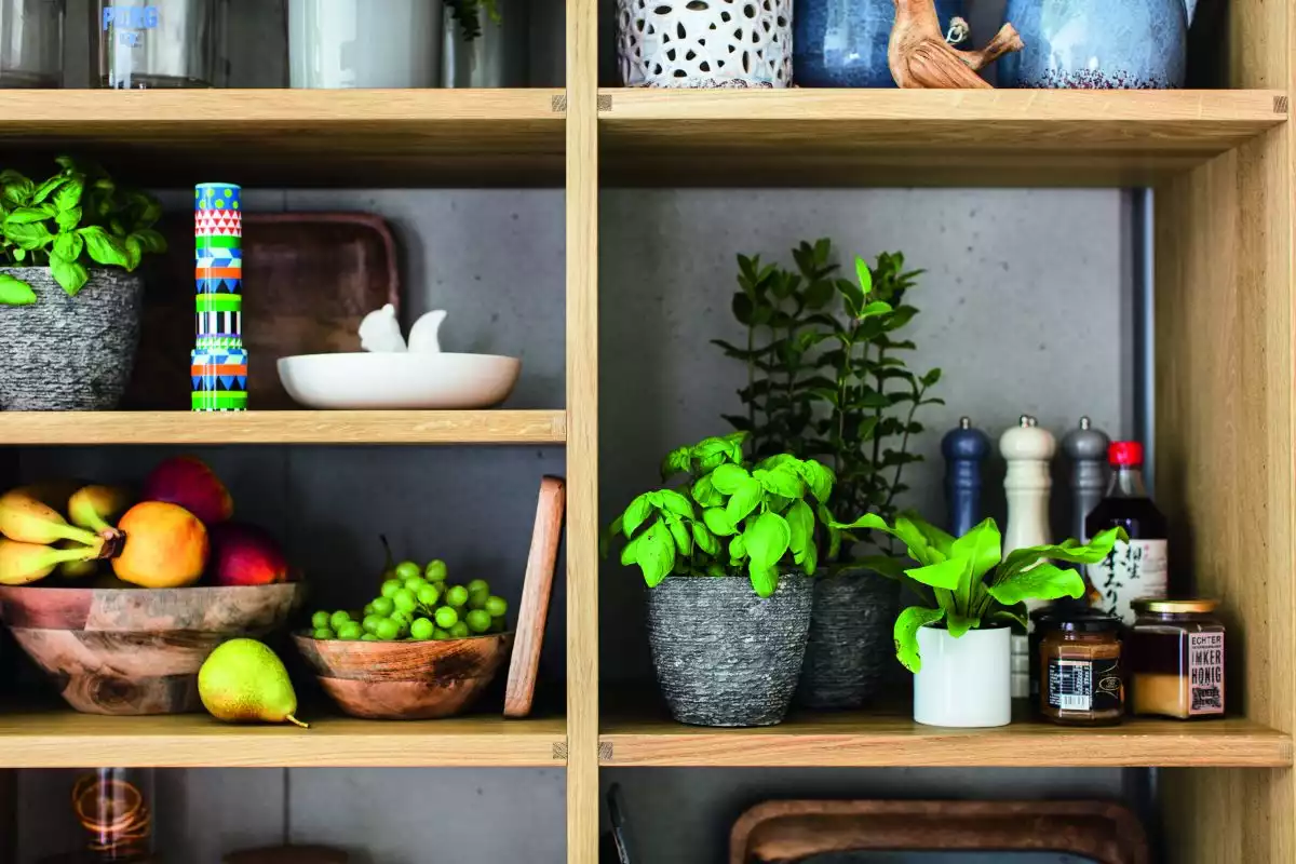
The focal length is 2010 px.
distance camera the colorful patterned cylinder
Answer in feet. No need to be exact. I'd say 6 ft.
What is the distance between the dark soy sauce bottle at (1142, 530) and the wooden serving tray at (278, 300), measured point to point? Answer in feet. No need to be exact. Close to 3 ft.
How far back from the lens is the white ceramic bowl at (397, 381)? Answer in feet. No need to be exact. Somewhere near 6 ft.
